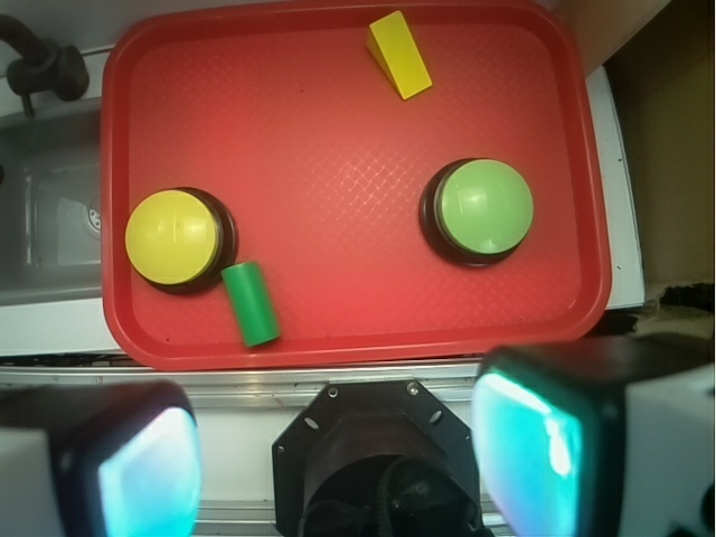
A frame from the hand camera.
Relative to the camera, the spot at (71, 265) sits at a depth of 32 centimeters.
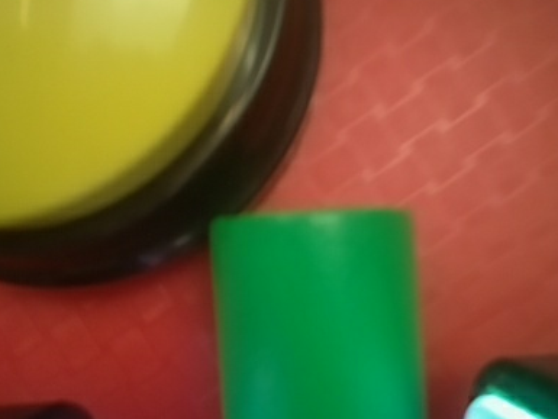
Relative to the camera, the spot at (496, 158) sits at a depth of 10 centimeters.
